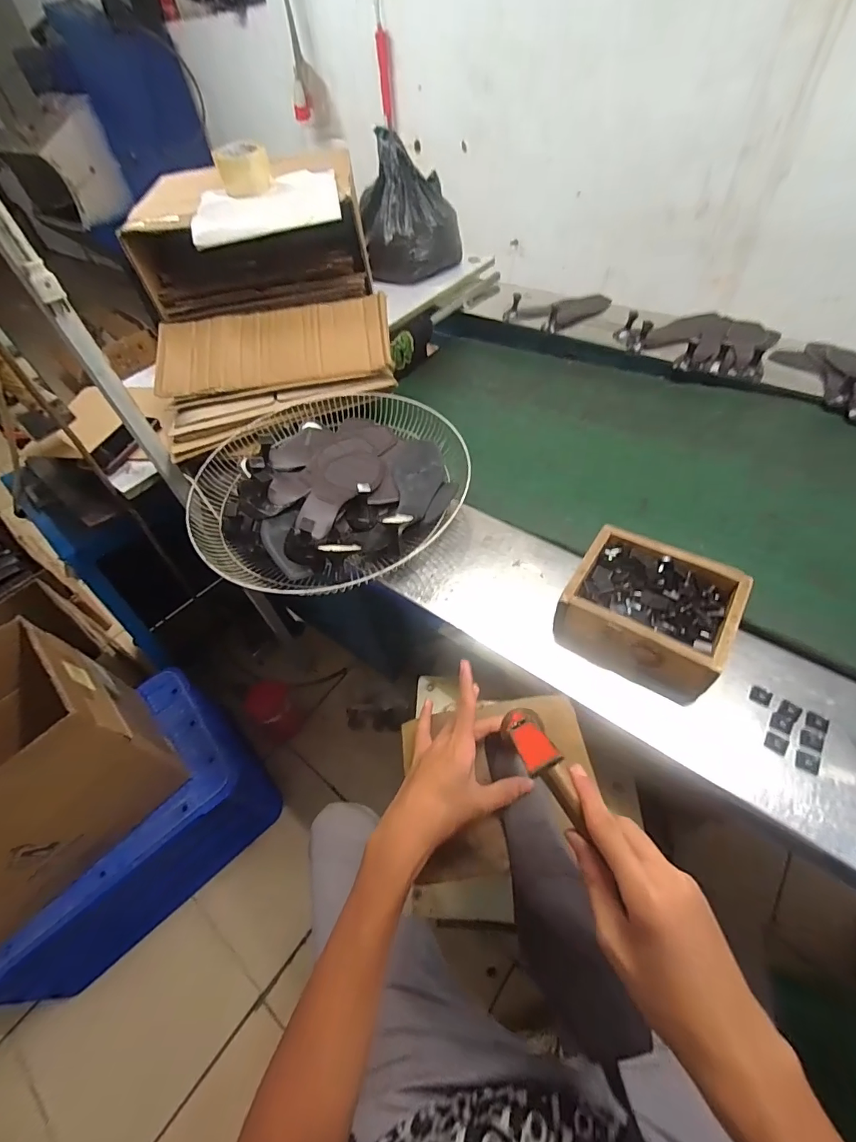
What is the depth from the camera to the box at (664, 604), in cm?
56.6
